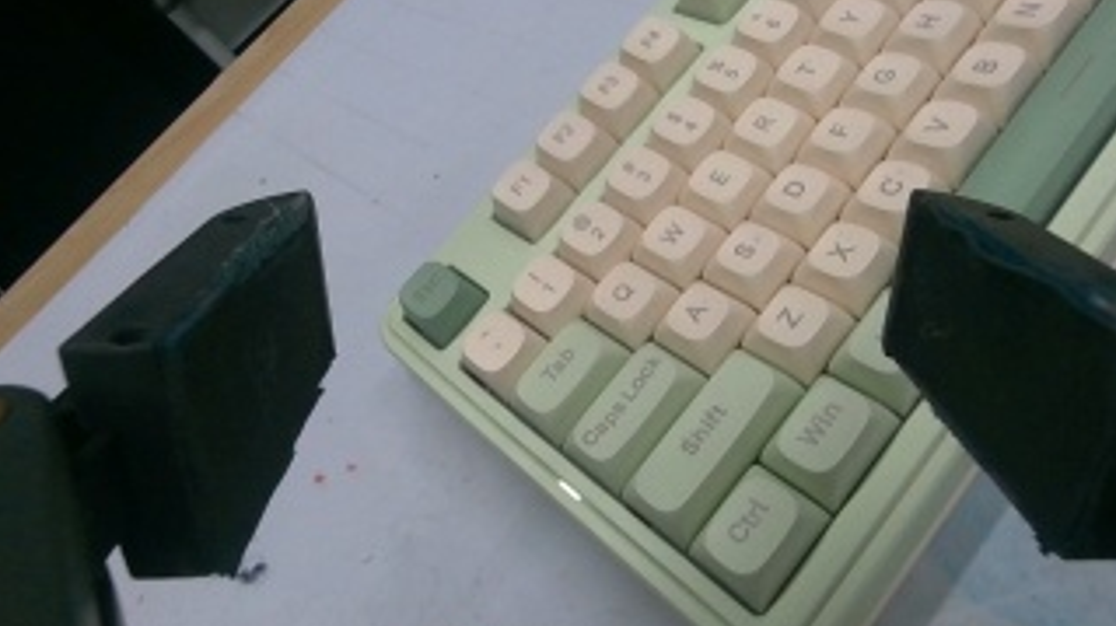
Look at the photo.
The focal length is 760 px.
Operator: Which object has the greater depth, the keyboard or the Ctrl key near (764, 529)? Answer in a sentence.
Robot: The keyboard is farther.
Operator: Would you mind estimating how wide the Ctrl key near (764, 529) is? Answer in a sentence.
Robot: That'd be about 0.017 meters.
